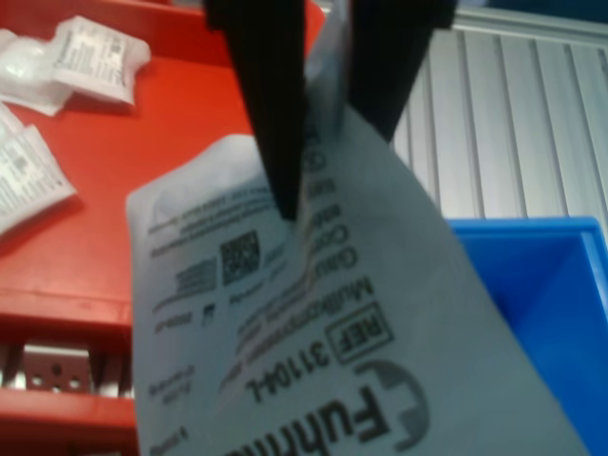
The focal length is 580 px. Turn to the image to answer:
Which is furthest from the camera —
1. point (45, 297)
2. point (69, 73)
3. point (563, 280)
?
point (69, 73)

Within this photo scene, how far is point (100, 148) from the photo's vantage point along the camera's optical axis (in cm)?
48.8

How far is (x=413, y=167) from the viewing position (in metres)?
0.531

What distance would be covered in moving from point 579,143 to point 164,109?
398 mm

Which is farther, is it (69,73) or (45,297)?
(69,73)

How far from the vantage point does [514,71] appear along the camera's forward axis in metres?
0.602

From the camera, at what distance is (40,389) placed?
0.383 meters

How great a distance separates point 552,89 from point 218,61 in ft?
1.111

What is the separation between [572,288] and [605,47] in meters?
0.372

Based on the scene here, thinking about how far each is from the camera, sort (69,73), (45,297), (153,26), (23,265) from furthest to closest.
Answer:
1. (153,26)
2. (69,73)
3. (23,265)
4. (45,297)

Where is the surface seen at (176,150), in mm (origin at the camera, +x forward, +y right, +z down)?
(499, -110, -61)

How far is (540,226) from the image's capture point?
37.5 cm

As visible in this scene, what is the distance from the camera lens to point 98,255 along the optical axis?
0.448m

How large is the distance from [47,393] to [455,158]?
0.390 m

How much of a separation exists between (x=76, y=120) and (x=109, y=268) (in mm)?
140

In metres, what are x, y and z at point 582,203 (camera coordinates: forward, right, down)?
(0.542, 0.258, -0.017)

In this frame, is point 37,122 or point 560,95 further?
point 560,95

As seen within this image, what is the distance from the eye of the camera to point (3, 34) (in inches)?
20.02

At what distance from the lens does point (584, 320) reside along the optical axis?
1.240 feet

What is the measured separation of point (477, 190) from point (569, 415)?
0.211 m

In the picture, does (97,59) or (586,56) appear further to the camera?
(586,56)

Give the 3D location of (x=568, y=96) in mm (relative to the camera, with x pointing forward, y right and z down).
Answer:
(598, 270, -128)

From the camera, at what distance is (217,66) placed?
0.544m
